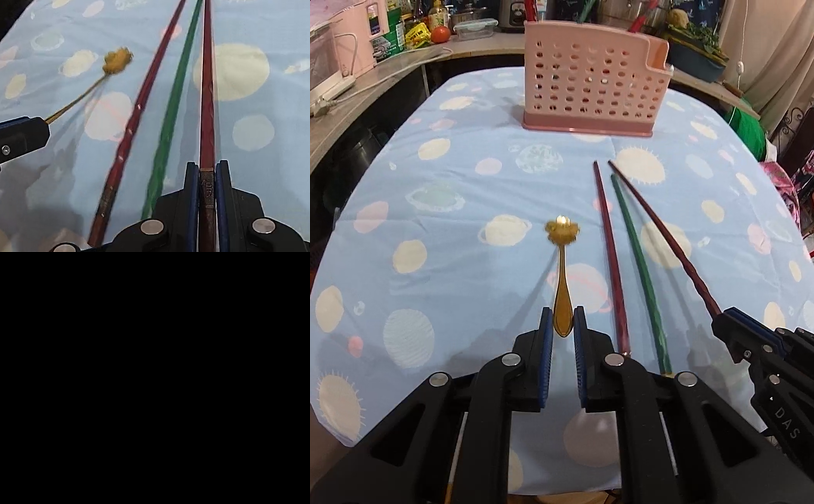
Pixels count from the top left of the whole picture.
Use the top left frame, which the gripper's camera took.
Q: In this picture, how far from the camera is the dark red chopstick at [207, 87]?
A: around 17.6 centimeters
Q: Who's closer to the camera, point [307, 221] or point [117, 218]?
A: point [307, 221]
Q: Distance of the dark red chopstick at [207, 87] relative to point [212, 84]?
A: around 0.7 centimeters
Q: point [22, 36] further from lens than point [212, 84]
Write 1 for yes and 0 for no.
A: 1
